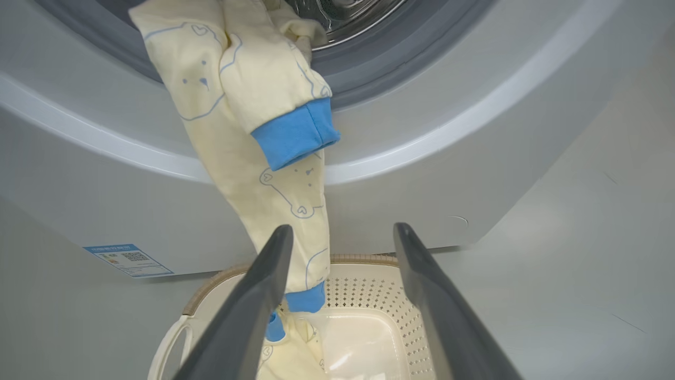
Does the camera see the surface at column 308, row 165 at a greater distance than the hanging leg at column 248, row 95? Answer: yes
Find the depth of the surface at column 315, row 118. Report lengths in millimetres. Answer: 167 millimetres
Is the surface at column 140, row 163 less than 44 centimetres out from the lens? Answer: yes
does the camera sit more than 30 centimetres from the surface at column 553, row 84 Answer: no
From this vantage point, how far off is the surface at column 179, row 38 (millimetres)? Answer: 147 millimetres
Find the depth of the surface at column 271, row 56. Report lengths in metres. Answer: 0.159 metres
